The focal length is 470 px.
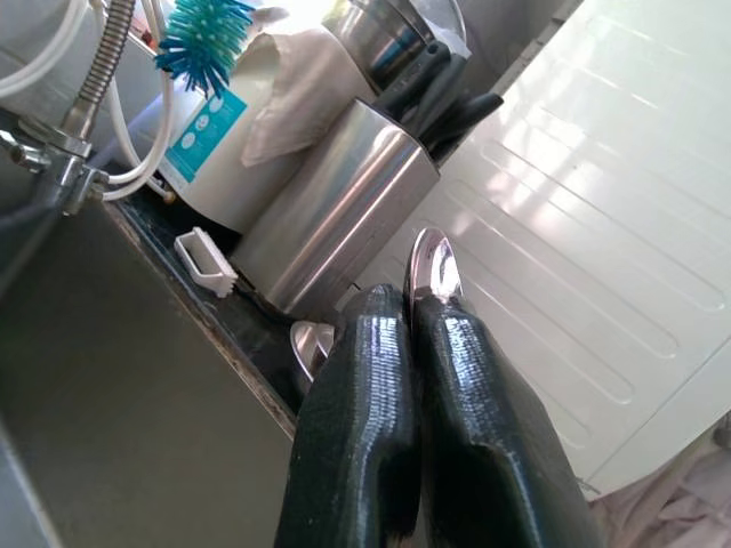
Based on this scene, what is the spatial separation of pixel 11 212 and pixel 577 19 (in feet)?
2.230

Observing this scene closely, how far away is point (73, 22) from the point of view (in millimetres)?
389

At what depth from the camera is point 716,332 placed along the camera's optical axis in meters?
0.461

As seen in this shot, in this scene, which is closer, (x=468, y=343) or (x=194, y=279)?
(x=468, y=343)

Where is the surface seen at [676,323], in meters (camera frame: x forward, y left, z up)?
(0.484, -0.329, -0.058)

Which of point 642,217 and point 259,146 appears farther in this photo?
point 642,217

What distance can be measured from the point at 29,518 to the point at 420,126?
1.658ft

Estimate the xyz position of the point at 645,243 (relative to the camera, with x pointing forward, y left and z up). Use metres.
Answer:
(0.527, -0.322, 0.031)

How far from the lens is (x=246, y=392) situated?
0.342 meters

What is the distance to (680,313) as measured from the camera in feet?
1.593

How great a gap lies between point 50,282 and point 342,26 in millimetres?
407

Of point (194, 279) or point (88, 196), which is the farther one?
point (194, 279)

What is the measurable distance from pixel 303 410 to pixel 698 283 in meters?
0.552

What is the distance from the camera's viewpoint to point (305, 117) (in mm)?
483

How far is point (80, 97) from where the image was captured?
0.984 ft

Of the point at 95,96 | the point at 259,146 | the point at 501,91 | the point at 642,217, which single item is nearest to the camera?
the point at 95,96

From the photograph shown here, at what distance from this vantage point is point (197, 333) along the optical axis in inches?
14.45

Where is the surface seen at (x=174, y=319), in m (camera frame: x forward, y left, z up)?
(0.377, 0.163, -0.041)

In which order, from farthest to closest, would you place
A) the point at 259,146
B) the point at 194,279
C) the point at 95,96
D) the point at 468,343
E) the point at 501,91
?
the point at 501,91, the point at 259,146, the point at 194,279, the point at 95,96, the point at 468,343

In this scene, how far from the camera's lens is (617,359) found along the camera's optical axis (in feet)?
1.673

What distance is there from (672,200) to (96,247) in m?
0.613

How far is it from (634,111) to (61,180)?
1.954 ft

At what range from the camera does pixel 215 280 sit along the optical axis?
0.408 metres
